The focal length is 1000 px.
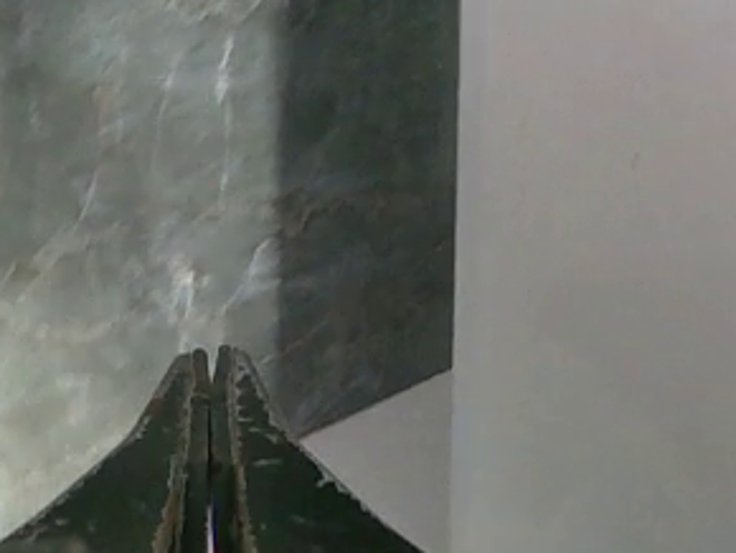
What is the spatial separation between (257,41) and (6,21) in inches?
2.05

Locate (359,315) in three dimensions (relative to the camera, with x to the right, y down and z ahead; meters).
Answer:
(-0.003, 0.009, 0.229)

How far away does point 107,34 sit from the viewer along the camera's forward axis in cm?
16.1

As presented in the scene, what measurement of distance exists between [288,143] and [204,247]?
27mm

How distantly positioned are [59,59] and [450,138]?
106mm

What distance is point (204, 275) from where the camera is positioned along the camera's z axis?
191 mm

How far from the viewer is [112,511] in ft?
0.285

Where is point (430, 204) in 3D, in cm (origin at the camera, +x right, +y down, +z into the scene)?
(1.4, -1.7, 23.8)

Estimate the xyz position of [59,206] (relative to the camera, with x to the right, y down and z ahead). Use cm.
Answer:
(-5.2, -1.2, 16.3)

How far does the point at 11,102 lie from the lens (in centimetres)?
15.1

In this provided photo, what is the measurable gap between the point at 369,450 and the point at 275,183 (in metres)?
0.079

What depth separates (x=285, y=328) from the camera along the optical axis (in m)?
0.212

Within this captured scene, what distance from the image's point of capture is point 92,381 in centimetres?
17.8

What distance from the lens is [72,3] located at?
15.4cm

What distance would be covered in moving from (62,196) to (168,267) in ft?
0.092

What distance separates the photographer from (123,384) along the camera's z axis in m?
0.184

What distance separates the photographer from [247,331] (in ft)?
0.670

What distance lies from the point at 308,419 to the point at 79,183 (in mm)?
86
